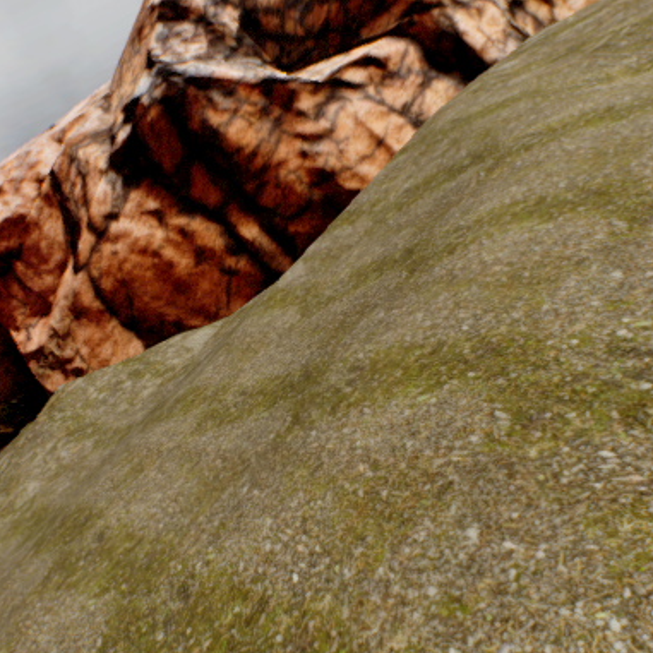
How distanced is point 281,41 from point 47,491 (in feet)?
59.6

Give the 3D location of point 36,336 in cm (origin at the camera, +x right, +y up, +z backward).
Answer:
(-1349, -49, -2417)

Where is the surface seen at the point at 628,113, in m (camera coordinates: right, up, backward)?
(4.53, 3.21, -9.08)

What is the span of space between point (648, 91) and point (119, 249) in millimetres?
17815

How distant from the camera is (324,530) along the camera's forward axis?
437 cm

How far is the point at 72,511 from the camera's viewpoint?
30.9ft

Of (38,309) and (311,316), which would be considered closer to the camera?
(311,316)

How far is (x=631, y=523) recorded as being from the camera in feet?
9.91

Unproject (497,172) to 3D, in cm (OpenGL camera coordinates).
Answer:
(292, 265, -1007)

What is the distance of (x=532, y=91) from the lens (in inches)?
528

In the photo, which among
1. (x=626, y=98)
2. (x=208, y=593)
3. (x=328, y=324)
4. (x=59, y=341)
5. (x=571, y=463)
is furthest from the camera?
(x=59, y=341)

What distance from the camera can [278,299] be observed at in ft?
41.1

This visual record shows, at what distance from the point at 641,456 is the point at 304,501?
266 centimetres

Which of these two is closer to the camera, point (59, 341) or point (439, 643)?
point (439, 643)

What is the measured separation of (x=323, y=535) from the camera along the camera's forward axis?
433cm

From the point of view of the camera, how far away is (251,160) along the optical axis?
19.5 metres

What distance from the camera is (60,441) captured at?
18.4 metres

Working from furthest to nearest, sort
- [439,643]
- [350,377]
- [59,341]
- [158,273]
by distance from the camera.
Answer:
1. [59,341]
2. [158,273]
3. [350,377]
4. [439,643]

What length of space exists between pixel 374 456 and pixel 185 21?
22193 millimetres

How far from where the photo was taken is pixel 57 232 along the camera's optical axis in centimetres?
2361

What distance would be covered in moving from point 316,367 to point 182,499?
8.33 ft

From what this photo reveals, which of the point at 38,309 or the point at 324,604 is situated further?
the point at 38,309

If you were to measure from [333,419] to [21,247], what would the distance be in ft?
78.7
